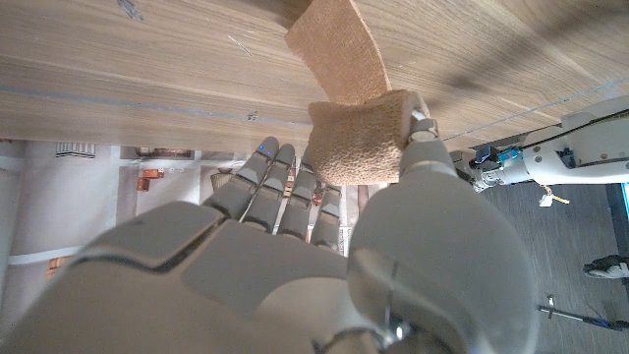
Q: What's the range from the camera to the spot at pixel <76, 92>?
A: 33.0 cm
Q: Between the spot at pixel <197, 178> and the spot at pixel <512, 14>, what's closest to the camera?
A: The spot at pixel <512, 14>
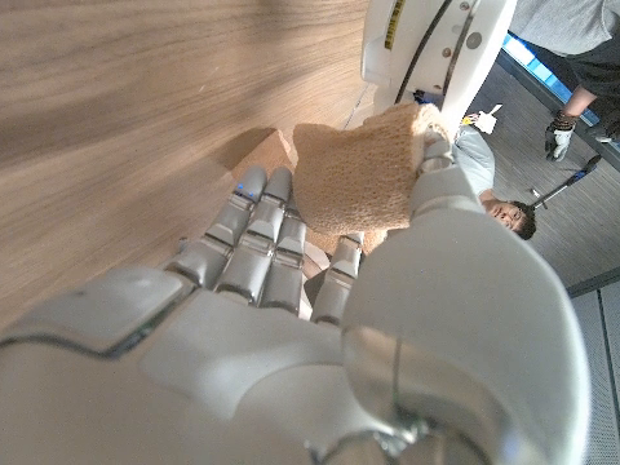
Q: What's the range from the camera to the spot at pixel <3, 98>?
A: 13.7 cm
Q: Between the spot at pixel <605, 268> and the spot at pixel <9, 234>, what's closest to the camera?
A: The spot at pixel <9, 234>
